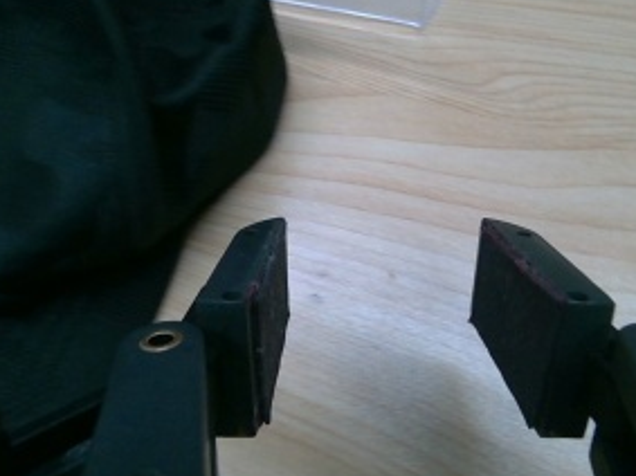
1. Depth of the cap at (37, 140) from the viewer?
5.0 in
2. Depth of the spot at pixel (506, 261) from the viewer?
3.5 in
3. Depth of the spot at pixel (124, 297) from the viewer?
5.8 in
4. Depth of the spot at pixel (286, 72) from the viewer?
7.4 in
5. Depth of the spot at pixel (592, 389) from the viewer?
2.8 in
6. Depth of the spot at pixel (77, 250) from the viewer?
5.1 in
